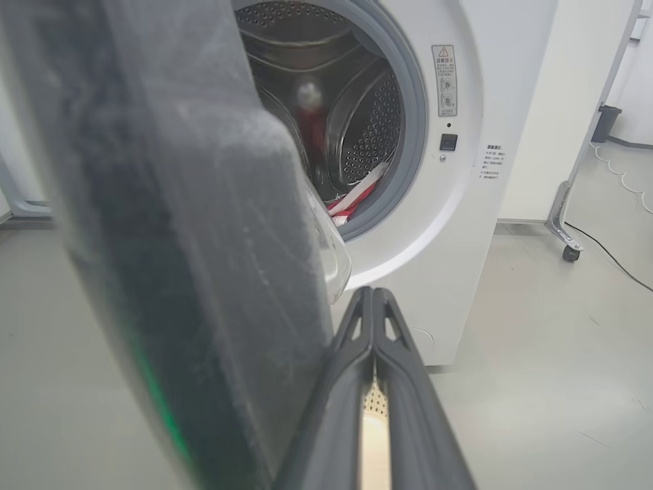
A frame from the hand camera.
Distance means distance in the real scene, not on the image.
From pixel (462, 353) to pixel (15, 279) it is 1048 mm.
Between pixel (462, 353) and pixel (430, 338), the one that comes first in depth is pixel (430, 338).
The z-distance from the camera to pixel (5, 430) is 535 mm.
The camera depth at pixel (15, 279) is 856 mm.
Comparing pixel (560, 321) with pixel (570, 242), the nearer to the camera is pixel (560, 321).
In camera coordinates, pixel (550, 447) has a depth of 485 mm.
